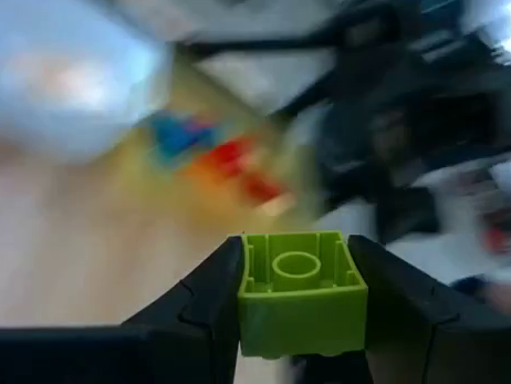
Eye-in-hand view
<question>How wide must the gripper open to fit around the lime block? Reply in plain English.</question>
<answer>The lime block is roughly 3 cm across.</answer>
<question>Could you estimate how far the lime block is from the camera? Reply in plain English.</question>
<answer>The z-distance from the camera to the lime block is 8 cm.</answer>
